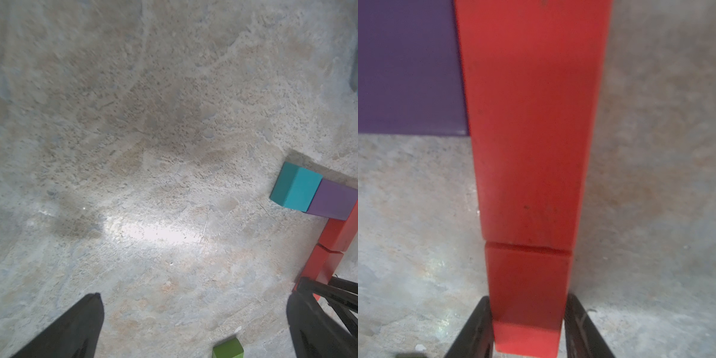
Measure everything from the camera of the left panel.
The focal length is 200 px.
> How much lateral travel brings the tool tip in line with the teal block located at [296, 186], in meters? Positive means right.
0.073
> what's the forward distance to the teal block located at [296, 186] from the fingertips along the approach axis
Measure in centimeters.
6.7
